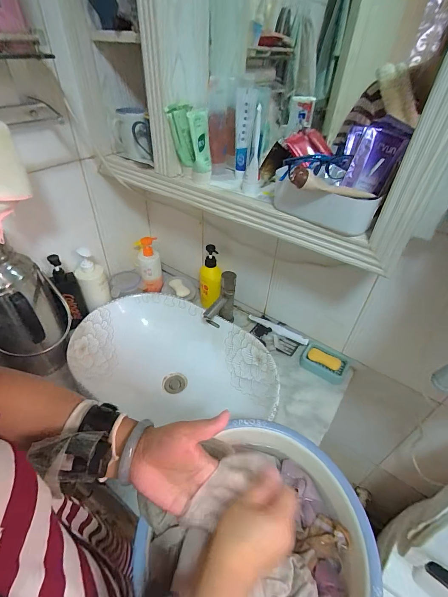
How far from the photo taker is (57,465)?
29.7 centimetres

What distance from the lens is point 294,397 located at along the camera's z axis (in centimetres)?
76.1

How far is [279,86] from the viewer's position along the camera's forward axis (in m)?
1.217

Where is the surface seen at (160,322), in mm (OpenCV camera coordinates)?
(-203, 77, 930)

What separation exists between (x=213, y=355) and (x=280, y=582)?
1.741ft

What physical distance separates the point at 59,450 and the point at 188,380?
575mm

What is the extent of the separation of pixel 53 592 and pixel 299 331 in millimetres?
746

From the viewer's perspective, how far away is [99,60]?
0.644 m

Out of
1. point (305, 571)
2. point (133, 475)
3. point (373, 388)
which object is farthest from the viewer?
point (373, 388)

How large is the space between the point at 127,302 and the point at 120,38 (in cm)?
64.0

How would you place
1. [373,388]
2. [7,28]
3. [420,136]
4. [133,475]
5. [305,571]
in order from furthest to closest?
[373,388] → [7,28] → [305,571] → [420,136] → [133,475]

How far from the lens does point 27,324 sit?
0.665 m

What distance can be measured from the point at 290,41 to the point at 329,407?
1262mm

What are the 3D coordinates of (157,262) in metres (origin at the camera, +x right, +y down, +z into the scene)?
(-0.224, -0.121, 0.981)

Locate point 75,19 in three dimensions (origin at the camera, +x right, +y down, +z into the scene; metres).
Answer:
(-0.305, -0.572, 0.602)

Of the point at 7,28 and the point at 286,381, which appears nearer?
the point at 7,28

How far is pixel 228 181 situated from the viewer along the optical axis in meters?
0.663

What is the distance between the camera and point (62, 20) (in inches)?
23.89

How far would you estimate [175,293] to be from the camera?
1.005 m

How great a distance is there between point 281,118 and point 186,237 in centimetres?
80.0

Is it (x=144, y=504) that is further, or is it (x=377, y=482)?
(x=377, y=482)

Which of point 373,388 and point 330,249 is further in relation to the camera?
point 373,388

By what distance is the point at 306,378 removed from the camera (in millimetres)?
798
